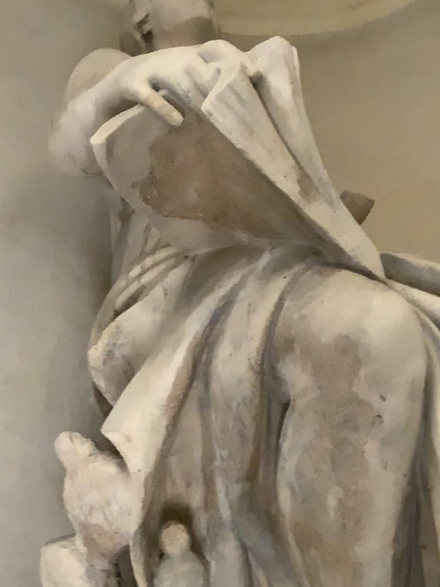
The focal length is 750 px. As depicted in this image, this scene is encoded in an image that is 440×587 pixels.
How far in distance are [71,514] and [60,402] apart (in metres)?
0.85

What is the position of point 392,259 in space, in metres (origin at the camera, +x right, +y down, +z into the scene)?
(0.38, -0.08, 1.68)

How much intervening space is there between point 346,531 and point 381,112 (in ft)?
9.52

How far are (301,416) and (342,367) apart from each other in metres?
0.12

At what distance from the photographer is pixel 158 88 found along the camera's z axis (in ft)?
4.79

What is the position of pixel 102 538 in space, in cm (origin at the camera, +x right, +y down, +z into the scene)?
(-23, 48, 144)

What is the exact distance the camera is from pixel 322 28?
4188 millimetres

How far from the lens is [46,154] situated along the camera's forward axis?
290 centimetres

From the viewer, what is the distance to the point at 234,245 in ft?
5.33

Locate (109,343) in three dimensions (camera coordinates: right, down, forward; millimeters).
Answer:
(-253, 113, 1694)

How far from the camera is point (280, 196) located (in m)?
1.44

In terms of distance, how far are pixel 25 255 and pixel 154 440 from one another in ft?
4.42

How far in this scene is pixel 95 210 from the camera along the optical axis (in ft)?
9.49

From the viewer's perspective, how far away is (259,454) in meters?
1.43

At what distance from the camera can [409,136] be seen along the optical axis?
12.1ft

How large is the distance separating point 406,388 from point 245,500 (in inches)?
15.1

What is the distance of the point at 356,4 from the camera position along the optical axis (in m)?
4.21

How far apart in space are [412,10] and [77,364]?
9.25 ft
